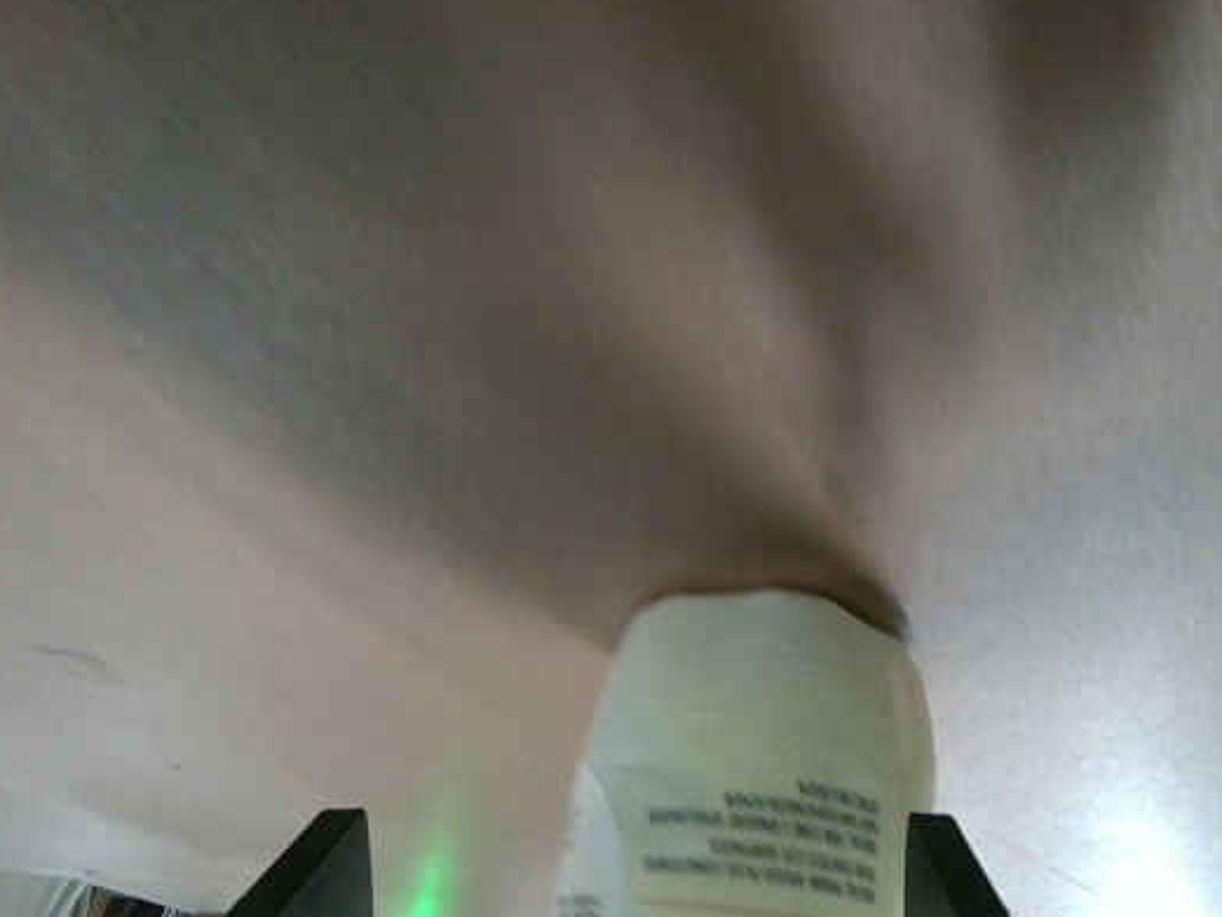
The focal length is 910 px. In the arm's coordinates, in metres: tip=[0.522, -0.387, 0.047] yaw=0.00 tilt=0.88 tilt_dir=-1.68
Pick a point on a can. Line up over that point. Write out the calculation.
Can: pixel (747, 840)
Spot straight below the gripper: (672, 621)
Gap right in the image ~ 0.019 m
Gap up in the image ~ 0.014 m, ignoring height (the point only appears below the landing spot because of the viewpoint)
Image right, in the arm's axes = (cos(yaw), sin(yaw)) = (cos(0.00), sin(0.00)) = (1.000, 0.000)
Image up, in the arm's axes = (-sin(yaw), cos(yaw)) = (0.000, 1.000)
Move = gap right * image right + gap up * image up = 0.019 * (1.000, 0.000) + 0.014 * (0.000, 1.000) = (0.019, 0.014) m
Goal = tip + move = (0.522, -0.387) + (0.019, 0.014) = (0.541, -0.373) m
Distance to move = sqrt(0.019**2 + 0.014**2) = 0.024 m
Lined up to begin with (within 0.02 m)? 0.024 >= 0.02, so no
